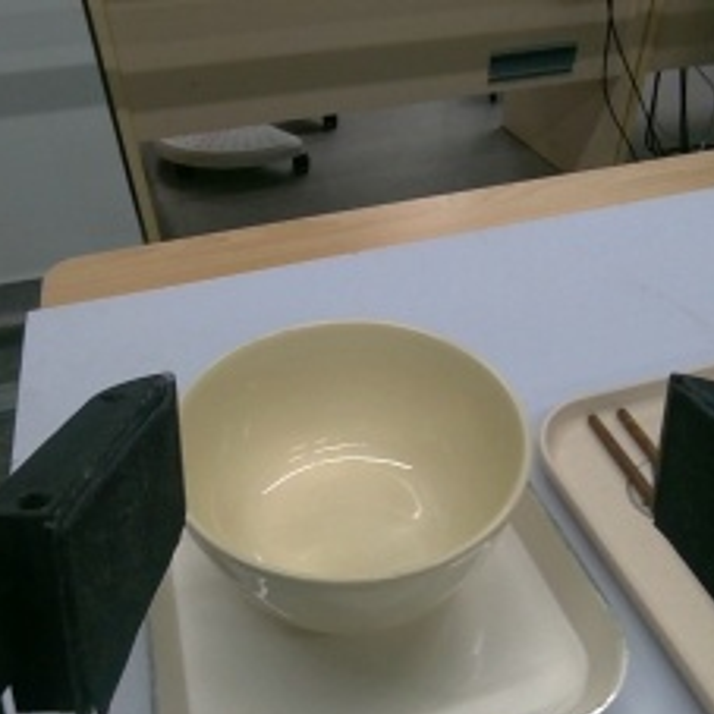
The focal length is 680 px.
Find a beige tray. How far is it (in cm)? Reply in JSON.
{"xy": [495, 674], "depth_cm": 22.6}
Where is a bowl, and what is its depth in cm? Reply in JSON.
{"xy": [357, 438], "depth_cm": 28.4}
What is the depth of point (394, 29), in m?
1.357
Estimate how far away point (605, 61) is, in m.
1.530
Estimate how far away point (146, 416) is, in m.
0.088
